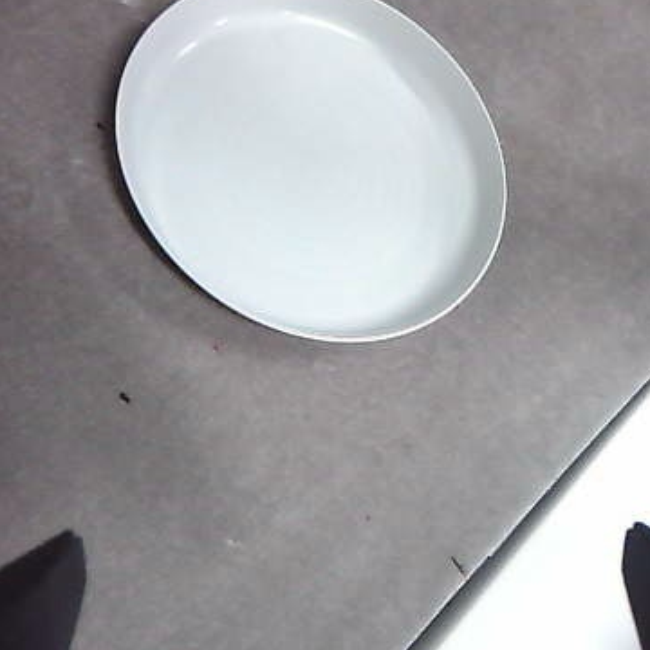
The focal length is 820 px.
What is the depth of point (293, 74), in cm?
40.1
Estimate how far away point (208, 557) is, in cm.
32.5
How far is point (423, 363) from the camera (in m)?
0.384
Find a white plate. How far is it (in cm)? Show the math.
Position in the image: (313, 161)
Edge pixels: (166, 12), (456, 302)
Span in pixels = √((456 - 166)² + (302 - 12)²) = 410 px
Actual span ≈ 18.7 cm
Distance from the camera = focal length × actual span / span in pixels = 820 × 18.7 / 410 = 37.4 cm
